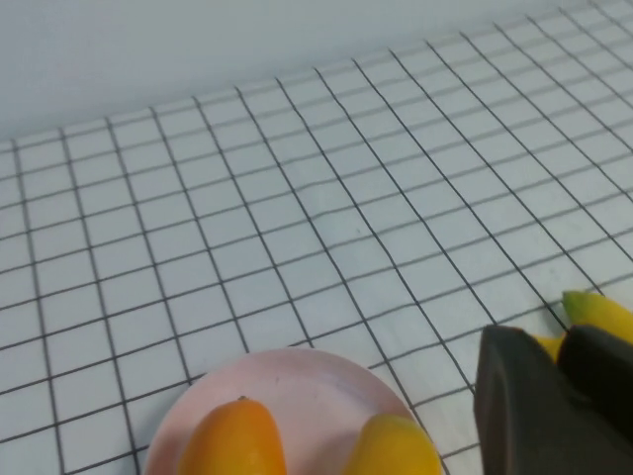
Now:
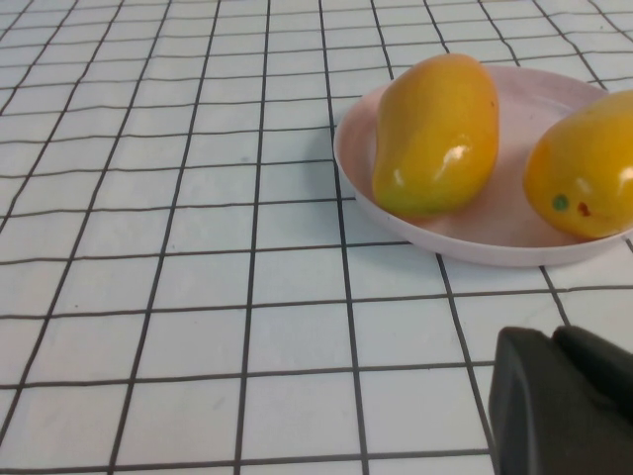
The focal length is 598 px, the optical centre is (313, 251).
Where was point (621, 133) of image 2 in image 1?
out of view
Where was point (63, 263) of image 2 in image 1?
out of view
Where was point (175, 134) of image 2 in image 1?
out of view
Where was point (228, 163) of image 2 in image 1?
out of view
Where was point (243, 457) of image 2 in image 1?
out of view
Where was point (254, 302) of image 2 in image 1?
out of view
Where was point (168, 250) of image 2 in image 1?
out of view
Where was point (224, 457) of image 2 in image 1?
out of view
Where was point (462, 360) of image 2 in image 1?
out of view
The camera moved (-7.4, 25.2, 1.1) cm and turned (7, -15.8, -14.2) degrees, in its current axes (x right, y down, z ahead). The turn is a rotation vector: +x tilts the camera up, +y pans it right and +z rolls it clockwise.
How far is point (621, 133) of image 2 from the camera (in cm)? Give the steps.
In image 1: out of view, so can't triangulate
Estimated depth ~ 27.0 cm
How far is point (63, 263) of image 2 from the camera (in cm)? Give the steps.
In image 1: out of view, so can't triangulate
Estimated depth ~ 31.7 cm
